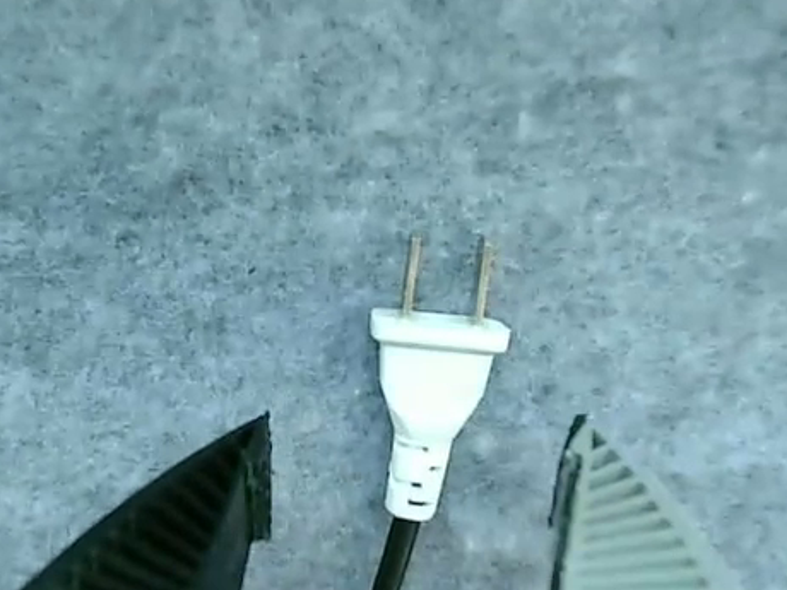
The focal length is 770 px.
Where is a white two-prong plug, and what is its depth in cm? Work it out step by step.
Position in the image: (437, 356)
Endpoints: (381, 381), (488, 373)
Apparent size = √((488 - 381)² + (381 - 373)²) = 107 px
Actual size ≈ 1.9 cm
Depth = focal length × actual size / apparent size = 770 × 1.9 / 107 = 13.7 cm
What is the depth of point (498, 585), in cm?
15.7
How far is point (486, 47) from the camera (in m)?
0.13
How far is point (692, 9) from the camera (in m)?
0.12
